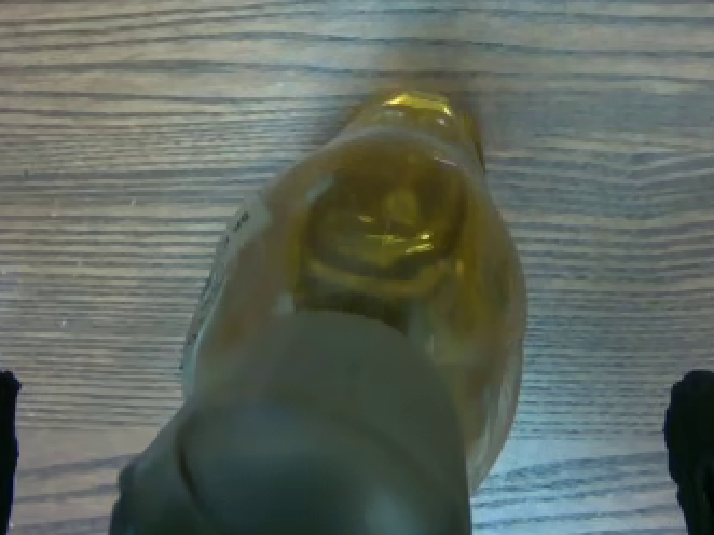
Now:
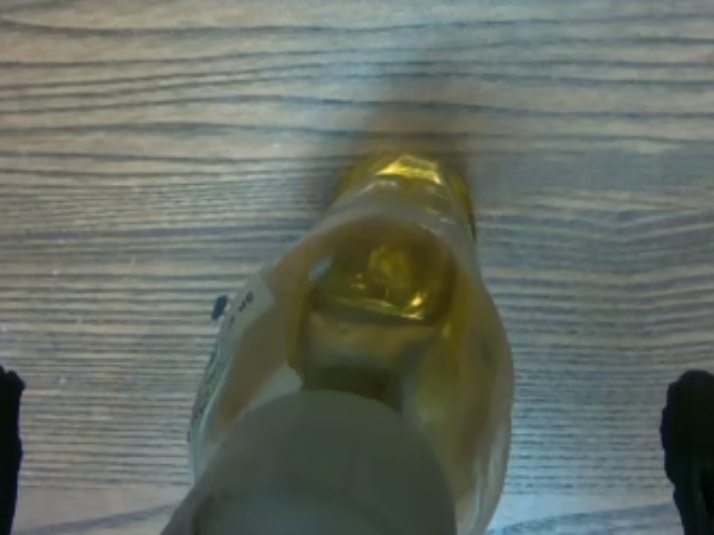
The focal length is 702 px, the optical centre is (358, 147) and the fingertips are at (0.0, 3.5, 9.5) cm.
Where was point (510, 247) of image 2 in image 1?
[519, 190]
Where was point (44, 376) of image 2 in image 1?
[44, 318]
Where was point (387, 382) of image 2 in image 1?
[391, 310]
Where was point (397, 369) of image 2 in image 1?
[403, 301]
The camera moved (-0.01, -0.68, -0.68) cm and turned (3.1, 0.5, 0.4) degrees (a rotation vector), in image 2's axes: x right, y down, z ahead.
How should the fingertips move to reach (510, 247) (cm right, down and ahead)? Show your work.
Match in image 1: (519, 190)
Lens distortion: small
Without the rotation = (519, 190) rotated by (-3.1, -0.5, -0.4) degrees = (514, 227)
Disparity in y = 227 - 247 = -20 px
Pixels from centre = 227 - 147 = 80 px
Depth = (focal length * move down - pixels from centre * move ahead) / disparity = (702 * (-0.68) - 80 * (-0.68)) / (-20) = (-477.36 - (-54.4)) / (-20) = -422.96 / (-20) = 21.1 cm
Right of the camera = (x - centre x) * depth / focal length = (510 - 358) * 21.1 / 702 = 4.6 cm
Down from the camera = (y - centre y) * depth / focal length = (247 - 147) * 21.1 / 702 = 3.0 cm
From the fingertips = (right, down, depth) - fingertips = (4.6, 3.0, 21.1) - (0.0, 3.5, 9.5) = (4.6, -0.5, 11.6) cm
Between the fingers? no
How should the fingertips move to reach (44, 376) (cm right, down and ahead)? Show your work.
Match in image 1: (44, 318)
Lens distortion: small
Without the rotation = (44, 318) rotated by (-3.1, -0.5, -0.4) degrees = (33, 362)
Disparity in y = 362 - 376 = -14 px
Pixels from centre = 362 - 147 = 215 px
Depth = (focal length * move down - pixels from centre * move ahead) / disparity = (702 * (-0.68) - 215 * (-0.68)) / (-14) = (-477.36 - (-146.2)) / (-14) = -331.16 / (-14) = 23.7 cm
Right of the camera ≈ -10.7 cm
Down from the camera ≈ 7.8 cm
From the fingertips = (right, down, depth) - fingertips = (-10.7, 7.8, 23.7) - (0.0, 3.5, 9.5) = (-10.7, 4.3, 14.2) cm
Between the fingers? no
